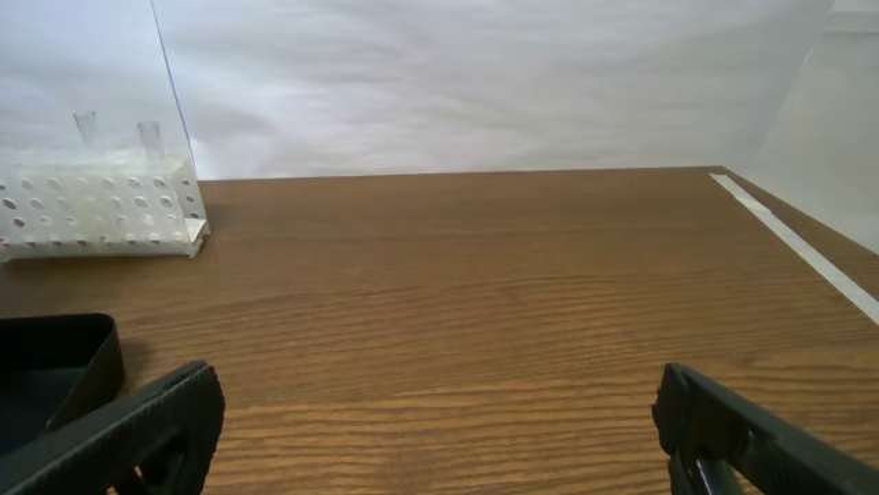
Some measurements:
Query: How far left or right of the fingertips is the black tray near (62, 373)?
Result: 10.7 inches left.
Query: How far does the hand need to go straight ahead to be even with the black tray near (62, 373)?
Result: 5.0 inches.
